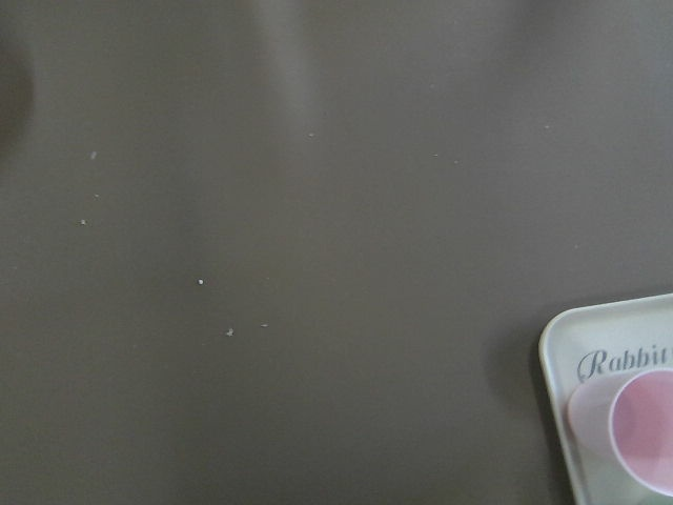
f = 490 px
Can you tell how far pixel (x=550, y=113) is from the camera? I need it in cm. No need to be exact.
43 centimetres.
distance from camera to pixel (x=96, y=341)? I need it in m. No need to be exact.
0.39 metres.
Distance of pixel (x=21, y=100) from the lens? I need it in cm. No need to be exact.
43 centimetres.
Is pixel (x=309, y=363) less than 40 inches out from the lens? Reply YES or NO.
YES.
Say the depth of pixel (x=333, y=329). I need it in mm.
392 millimetres.
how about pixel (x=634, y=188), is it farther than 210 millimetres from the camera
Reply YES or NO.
YES.
